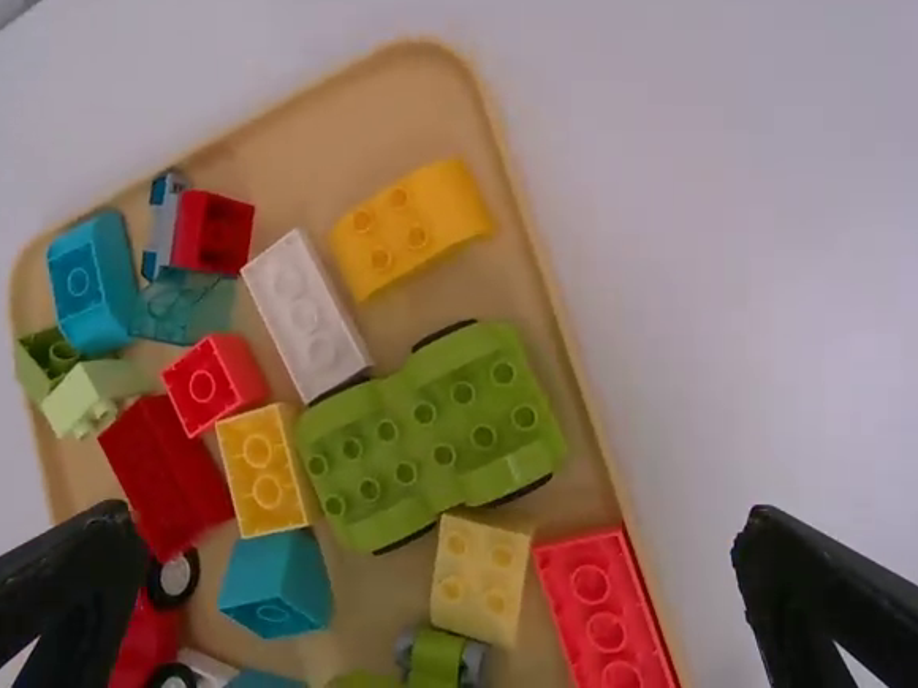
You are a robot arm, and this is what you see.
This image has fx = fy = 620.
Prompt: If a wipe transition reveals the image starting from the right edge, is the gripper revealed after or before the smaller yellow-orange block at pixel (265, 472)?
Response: before

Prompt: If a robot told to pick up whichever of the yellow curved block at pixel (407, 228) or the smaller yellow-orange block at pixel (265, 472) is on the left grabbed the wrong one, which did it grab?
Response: the yellow curved block

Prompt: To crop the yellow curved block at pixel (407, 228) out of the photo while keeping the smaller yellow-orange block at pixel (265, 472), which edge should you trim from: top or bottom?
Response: top

